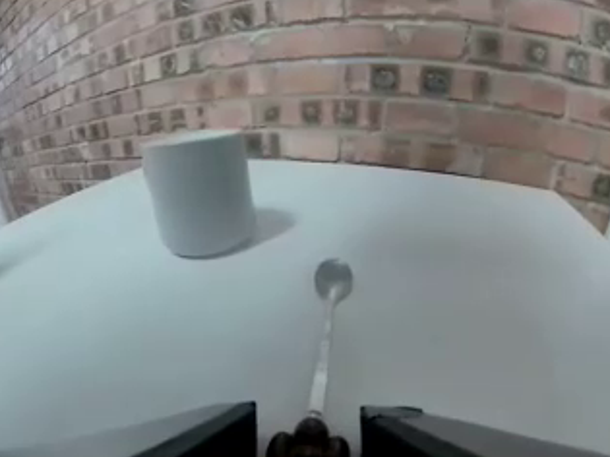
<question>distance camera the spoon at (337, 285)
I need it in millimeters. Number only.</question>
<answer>202</answer>
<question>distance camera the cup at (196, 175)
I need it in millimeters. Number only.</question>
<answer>197</answer>
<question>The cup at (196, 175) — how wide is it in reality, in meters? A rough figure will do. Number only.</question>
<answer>0.08</answer>
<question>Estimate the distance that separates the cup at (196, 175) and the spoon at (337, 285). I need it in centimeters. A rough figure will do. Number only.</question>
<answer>13</answer>
